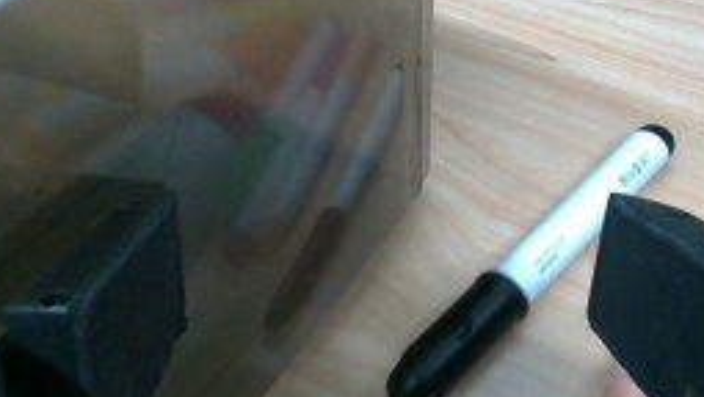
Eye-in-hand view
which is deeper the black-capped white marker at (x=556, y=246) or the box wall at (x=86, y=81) black-capped white marker
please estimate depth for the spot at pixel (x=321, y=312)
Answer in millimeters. 180
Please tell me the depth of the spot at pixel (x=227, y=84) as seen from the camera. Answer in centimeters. 9.7
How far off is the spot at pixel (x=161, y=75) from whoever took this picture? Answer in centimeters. 8.6
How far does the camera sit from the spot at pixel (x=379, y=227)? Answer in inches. 7.6
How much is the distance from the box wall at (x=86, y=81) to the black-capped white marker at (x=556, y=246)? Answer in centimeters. 14.3
